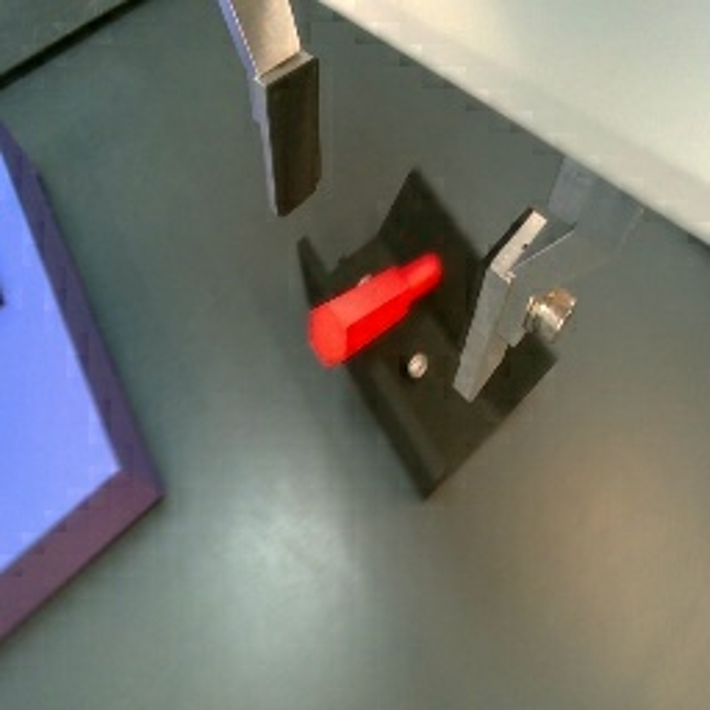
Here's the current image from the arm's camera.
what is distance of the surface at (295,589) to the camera 0.23 m
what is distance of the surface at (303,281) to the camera 0.26 m
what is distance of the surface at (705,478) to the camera 0.24 m
